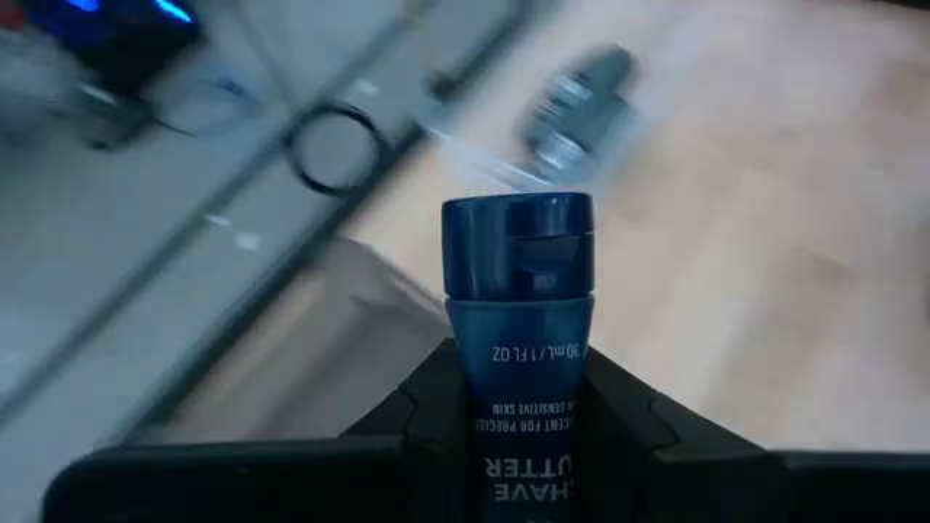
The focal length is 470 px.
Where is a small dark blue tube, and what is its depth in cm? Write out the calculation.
Location: (518, 237)
Opposite edges: (460, 360), (584, 357)
Size in pixels = sqrt((584 - 460)**2 + (360 - 357)**2) = 124 px
True size ~ 2.1 cm
Distance = focal length * true size / size in pixels = 470 * 2.1 / 124 = 8.0 cm
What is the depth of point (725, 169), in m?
0.39
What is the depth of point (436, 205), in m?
0.42
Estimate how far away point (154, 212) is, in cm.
163.2
